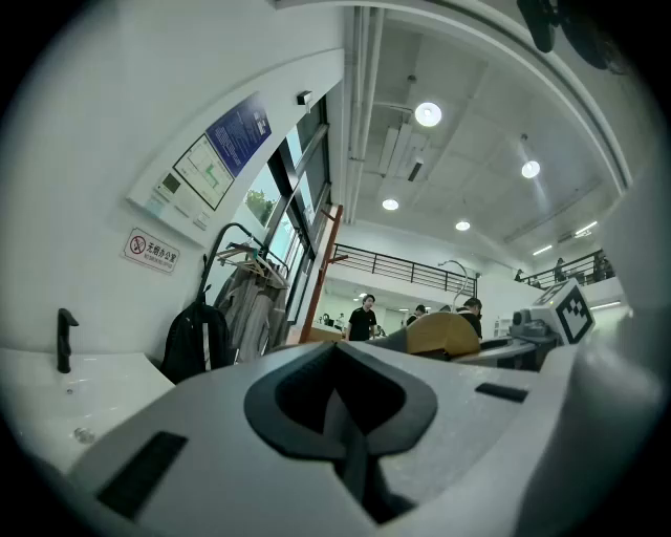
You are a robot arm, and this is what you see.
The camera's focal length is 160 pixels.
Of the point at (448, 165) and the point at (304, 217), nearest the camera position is the point at (304, 217).
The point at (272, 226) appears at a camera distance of 1.8m.
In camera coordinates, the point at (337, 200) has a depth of 4.8m.
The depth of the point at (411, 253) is 5.6m.
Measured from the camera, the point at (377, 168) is 4.0m away.
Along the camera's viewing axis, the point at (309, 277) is 4.4m out.
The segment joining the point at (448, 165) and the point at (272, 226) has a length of 4.6m.
